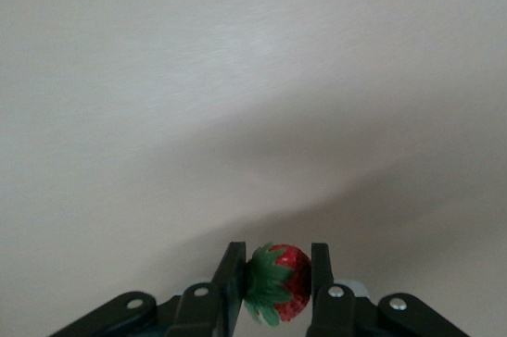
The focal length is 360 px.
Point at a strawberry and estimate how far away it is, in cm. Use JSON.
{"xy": [279, 268], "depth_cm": 14.6}
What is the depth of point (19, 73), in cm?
19.1
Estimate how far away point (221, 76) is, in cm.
19.6
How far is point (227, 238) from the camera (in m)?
0.206
